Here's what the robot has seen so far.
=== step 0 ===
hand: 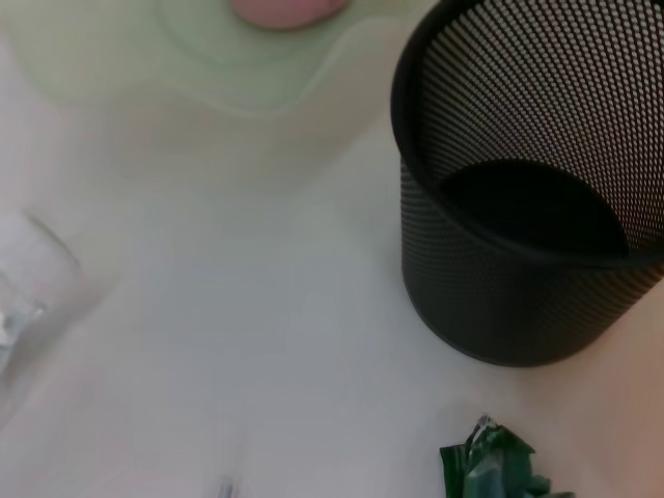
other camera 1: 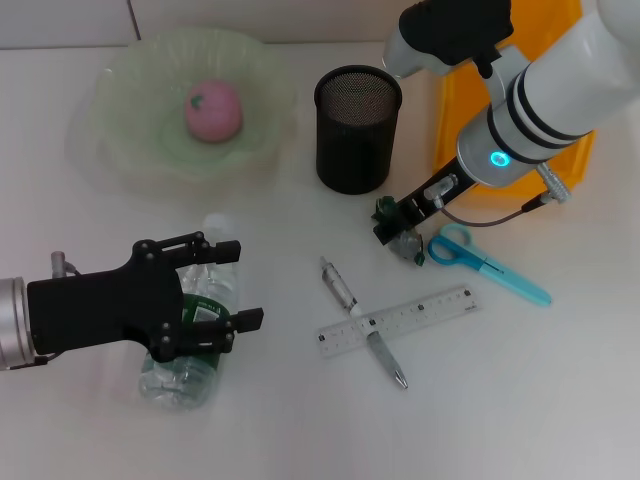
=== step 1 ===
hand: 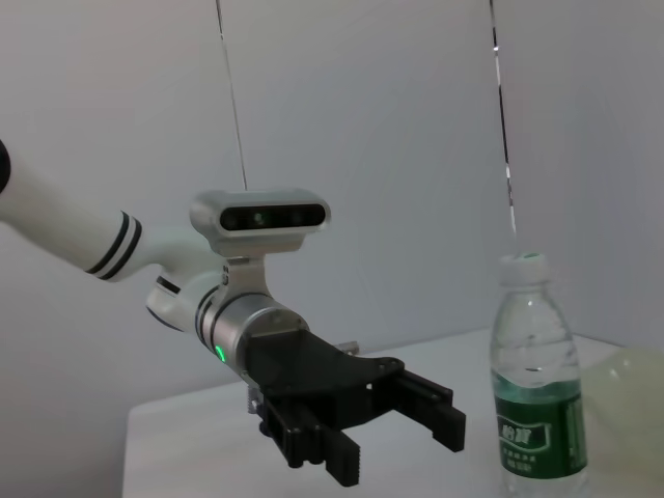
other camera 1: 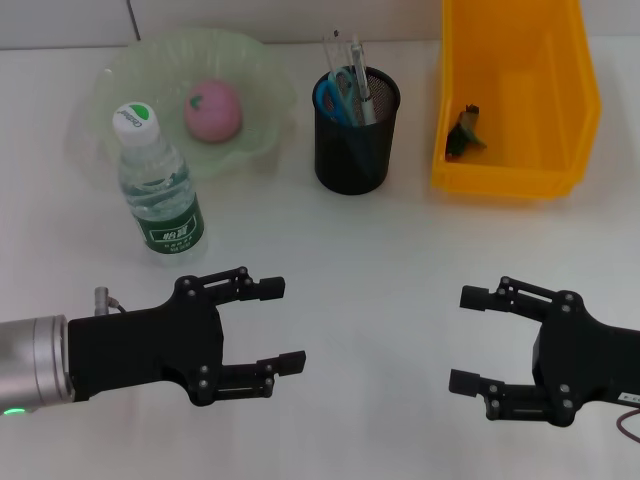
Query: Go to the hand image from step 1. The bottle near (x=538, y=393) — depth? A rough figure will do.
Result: approx. 420 millimeters
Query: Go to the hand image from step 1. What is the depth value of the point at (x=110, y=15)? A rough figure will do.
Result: approx. 792 millimeters
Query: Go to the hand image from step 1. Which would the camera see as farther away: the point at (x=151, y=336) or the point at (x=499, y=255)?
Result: the point at (x=499, y=255)
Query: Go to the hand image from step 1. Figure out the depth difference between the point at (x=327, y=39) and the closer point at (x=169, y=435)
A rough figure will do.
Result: approx. 173 millimeters
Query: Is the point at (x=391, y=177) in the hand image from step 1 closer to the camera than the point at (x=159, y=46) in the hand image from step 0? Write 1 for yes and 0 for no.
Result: 0
